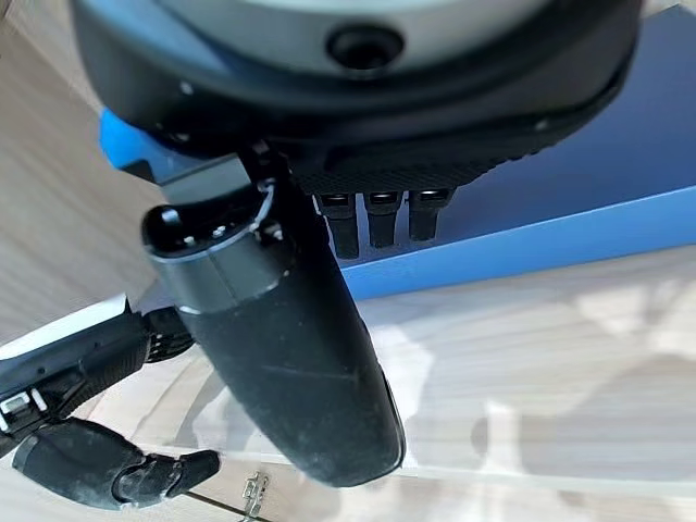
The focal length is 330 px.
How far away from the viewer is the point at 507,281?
0.174 meters

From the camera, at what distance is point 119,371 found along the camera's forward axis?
220 millimetres

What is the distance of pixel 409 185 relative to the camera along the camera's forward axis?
0.257 feet

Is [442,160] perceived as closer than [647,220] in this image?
Yes

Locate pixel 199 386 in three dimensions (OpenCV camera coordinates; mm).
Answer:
(-125, 97, 276)

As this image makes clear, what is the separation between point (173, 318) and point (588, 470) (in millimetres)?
256

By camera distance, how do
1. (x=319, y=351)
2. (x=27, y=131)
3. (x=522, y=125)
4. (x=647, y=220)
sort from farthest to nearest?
1. (x=27, y=131)
2. (x=647, y=220)
3. (x=319, y=351)
4. (x=522, y=125)

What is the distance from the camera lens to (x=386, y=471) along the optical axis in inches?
3.97

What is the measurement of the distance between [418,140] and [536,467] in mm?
122

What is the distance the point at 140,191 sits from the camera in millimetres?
486

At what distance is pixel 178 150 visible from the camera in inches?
2.27

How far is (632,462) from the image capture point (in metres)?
0.103

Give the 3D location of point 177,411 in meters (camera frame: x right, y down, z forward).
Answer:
(-0.141, 0.116, 0.272)

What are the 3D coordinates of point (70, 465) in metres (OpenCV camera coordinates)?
(-0.168, 0.118, 0.196)

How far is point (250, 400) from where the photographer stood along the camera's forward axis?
0.077 meters

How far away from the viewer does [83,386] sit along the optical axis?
0.672 ft

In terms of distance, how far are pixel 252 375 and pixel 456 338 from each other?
120 millimetres

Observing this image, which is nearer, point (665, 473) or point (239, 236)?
point (239, 236)

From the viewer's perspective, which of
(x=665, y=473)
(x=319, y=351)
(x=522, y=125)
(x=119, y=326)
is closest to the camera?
(x=522, y=125)

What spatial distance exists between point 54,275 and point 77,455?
0.283 meters

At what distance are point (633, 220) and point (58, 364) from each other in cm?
31.5

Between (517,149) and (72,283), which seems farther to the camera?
(72,283)

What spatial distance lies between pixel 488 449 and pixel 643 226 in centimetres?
11.7
